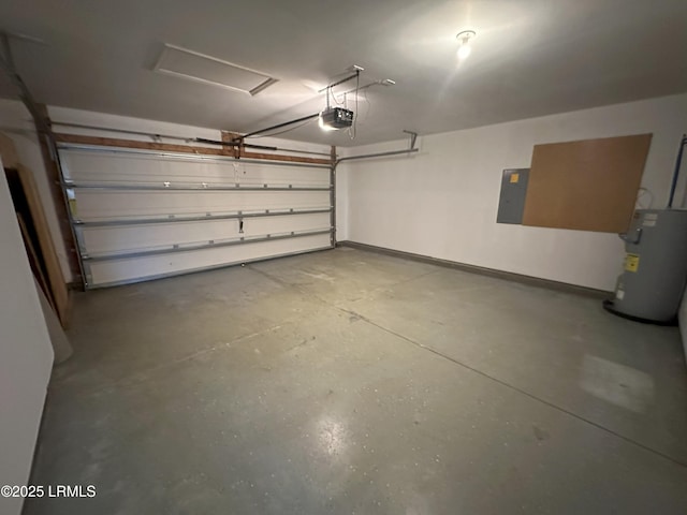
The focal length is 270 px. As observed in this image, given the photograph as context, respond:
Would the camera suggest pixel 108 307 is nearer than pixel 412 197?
Yes

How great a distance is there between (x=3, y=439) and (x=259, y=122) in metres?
4.22

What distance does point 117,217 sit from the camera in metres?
4.07

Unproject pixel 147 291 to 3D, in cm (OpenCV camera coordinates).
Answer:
(-283, 49, 393)

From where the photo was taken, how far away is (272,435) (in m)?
1.57

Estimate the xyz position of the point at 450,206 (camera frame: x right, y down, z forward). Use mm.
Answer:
(1962, -937, 4988)

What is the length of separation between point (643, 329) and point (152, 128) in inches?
264

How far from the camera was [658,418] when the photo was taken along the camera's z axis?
65.9 inches

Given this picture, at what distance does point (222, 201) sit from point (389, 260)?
135 inches

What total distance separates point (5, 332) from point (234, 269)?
148 inches

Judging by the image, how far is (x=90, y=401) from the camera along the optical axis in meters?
1.81

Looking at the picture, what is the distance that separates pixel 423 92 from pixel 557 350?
282cm

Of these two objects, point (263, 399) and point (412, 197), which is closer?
point (263, 399)

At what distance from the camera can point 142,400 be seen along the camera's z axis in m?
1.82

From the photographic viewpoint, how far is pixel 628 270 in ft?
9.73

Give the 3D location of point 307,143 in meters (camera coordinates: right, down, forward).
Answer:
(-0.80, -2.53, 6.01)

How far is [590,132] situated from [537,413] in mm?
3652

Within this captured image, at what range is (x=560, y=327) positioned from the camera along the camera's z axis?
2.81 m

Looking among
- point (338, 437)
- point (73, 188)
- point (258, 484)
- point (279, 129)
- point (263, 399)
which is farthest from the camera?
point (279, 129)

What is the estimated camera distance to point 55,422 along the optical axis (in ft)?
5.38

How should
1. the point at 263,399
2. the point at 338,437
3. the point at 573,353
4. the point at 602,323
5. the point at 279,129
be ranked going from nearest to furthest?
the point at 338,437 < the point at 263,399 < the point at 573,353 < the point at 602,323 < the point at 279,129

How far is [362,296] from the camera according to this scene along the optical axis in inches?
145
